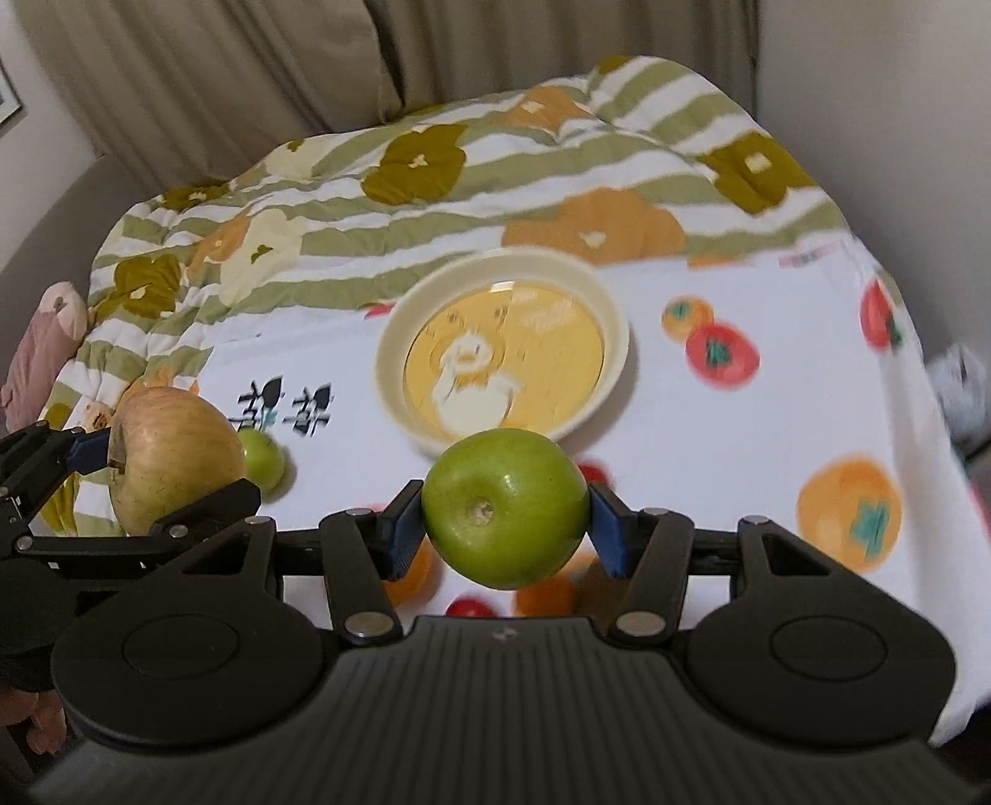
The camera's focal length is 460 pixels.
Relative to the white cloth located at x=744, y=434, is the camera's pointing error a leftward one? yes
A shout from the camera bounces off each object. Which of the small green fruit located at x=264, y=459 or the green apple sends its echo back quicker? the green apple
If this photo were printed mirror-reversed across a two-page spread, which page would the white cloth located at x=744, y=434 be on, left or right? left
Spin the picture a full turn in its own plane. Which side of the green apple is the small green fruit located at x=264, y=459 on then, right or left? left
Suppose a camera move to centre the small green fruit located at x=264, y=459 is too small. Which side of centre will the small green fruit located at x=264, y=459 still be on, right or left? left
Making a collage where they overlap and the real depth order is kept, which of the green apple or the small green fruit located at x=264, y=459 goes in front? the green apple
